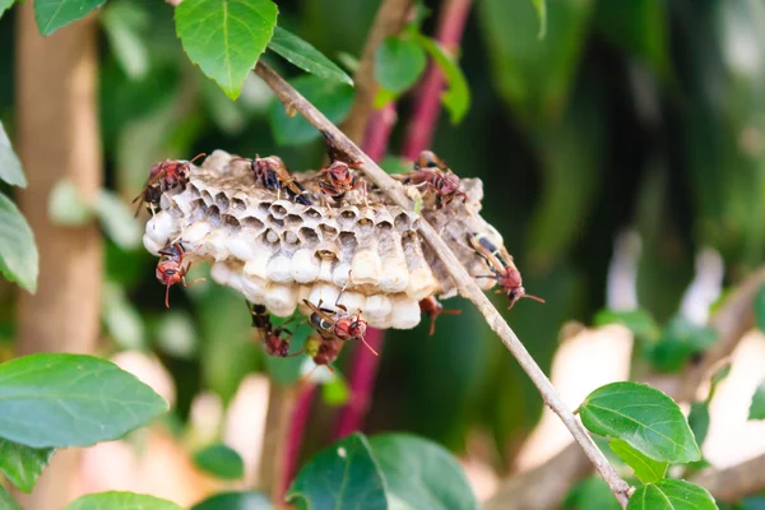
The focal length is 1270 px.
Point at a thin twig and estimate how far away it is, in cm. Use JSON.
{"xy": [458, 279], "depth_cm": 26.6}
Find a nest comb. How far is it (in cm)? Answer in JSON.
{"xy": [315, 242], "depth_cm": 27.7}
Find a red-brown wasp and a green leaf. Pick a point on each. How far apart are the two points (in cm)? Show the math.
Red-brown wasp: pixel (277, 177), depth: about 28.5 cm
Green leaf: pixel (640, 421), depth: about 26.4 cm
Difference across the image: about 9.3 cm
Depth difference = 28.5 - 26.4 = 2.1 cm
Distance = sqrt(difference across the image^2 + depth difference^2) = sqrt(9.3^2 + 2.1^2) = 9.5 cm
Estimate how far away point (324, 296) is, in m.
0.28
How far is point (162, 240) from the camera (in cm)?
28.1
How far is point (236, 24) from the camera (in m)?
0.26
